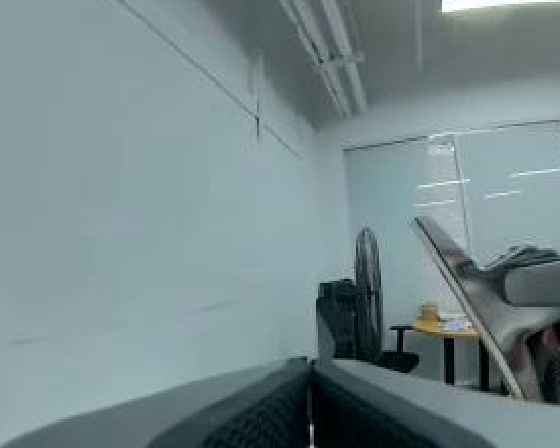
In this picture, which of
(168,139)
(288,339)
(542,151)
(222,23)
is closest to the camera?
(168,139)

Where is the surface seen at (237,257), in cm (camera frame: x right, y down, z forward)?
(-22.1, 17.5, 158.8)

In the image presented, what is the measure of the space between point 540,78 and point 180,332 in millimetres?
3743

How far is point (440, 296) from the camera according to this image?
261.4 cm

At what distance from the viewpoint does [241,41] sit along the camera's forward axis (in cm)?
191.3

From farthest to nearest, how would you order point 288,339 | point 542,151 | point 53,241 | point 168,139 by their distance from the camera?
point 542,151
point 288,339
point 168,139
point 53,241

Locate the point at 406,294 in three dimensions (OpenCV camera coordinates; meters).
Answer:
(1.186, 0.682, 2.747)

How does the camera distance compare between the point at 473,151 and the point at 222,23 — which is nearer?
the point at 222,23

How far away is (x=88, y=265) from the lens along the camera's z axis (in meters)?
0.828

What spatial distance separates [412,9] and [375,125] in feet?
4.368

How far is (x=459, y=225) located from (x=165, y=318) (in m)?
2.596

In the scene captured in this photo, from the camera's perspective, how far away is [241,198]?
1683mm

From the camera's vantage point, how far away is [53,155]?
747mm

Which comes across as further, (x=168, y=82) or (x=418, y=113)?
(x=418, y=113)

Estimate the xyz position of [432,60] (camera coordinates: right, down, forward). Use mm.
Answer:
(1618, -1753, 2783)

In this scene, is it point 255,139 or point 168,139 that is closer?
point 168,139

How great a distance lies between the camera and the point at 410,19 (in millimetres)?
2729

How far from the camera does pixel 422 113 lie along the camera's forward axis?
280.7 cm

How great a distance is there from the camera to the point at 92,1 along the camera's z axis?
828mm

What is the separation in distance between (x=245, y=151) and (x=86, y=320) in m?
1.258

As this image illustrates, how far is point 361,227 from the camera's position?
296.9 centimetres

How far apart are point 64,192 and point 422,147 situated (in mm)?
2935

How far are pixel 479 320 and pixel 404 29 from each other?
370.7 centimetres
